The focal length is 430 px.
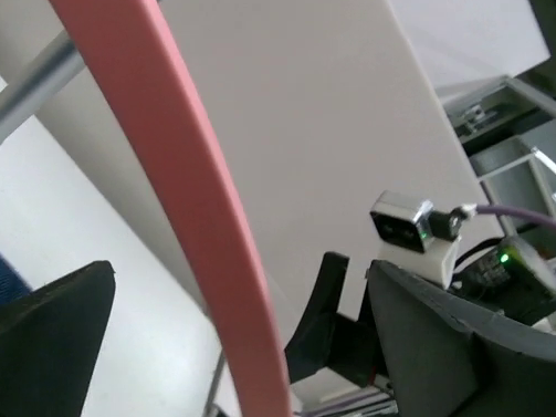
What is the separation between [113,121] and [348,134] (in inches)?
15.50

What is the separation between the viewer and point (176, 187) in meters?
0.10

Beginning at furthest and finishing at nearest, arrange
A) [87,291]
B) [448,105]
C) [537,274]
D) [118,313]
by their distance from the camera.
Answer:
[448,105]
[118,313]
[537,274]
[87,291]

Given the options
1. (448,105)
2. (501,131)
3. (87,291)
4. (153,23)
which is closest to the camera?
(153,23)

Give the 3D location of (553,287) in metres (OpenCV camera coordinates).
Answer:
(0.216, 0.062, 0.347)

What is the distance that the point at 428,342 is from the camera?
97 millimetres

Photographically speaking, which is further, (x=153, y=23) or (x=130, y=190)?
(x=130, y=190)

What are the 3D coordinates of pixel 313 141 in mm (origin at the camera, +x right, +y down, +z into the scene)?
(57, -110, 717)

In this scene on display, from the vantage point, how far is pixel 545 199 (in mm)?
3811

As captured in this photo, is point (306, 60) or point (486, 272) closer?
point (486, 272)

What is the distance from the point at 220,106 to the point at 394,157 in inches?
11.60

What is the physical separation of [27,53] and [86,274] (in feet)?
2.32

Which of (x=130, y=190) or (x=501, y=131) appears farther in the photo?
(x=501, y=131)

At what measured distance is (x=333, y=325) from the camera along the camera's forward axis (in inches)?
14.22

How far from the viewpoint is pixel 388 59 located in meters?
0.65

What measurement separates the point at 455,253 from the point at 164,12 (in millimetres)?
536

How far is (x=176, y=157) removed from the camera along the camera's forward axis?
0.10 meters

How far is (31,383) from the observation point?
0.09 m

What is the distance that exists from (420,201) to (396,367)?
0.22m

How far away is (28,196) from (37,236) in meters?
0.06

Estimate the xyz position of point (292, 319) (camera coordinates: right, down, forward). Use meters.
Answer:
(0.029, 0.228, 0.887)

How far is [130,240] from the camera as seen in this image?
75.9cm

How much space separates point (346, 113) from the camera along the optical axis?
27.29 inches
